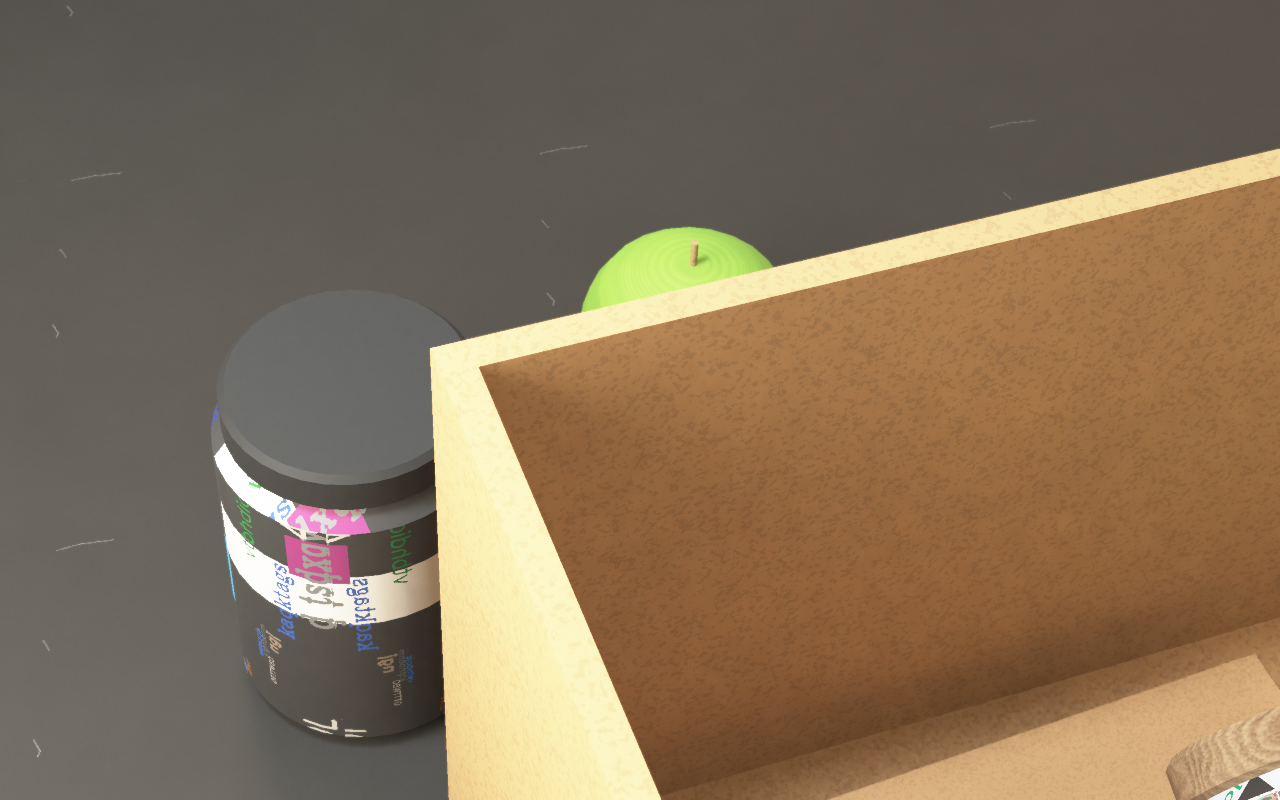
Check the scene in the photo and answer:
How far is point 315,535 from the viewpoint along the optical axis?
2.297 feet

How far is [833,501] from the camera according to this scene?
684mm

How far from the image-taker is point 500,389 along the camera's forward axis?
1.971 ft

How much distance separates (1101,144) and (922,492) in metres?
0.326

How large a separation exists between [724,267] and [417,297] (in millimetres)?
136

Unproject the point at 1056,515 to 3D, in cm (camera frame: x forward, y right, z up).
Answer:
(72.9, 12.3, -3.4)

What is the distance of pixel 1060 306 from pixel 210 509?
1.061 ft

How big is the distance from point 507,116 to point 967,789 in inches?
14.11

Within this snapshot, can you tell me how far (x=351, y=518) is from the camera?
699 mm

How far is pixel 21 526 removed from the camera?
32.80 inches

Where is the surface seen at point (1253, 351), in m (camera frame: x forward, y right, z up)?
(0.702, 0.174, 0.014)

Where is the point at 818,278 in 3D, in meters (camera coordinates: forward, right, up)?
(0.615, 0.044, 0.030)

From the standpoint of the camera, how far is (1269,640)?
0.816m

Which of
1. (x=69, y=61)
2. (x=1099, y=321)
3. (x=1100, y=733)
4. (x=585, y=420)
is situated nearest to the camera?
(x=585, y=420)

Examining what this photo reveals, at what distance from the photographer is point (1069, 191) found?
96.0cm

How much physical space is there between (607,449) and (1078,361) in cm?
13.7

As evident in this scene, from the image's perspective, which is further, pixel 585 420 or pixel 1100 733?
pixel 1100 733

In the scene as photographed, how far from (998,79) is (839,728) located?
33.5 centimetres

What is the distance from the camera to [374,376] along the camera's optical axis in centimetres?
71.2

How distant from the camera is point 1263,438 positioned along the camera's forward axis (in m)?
0.737

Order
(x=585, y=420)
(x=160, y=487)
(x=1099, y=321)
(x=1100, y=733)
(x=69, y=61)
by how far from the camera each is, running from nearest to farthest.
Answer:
(x=585, y=420) → (x=1099, y=321) → (x=1100, y=733) → (x=160, y=487) → (x=69, y=61)
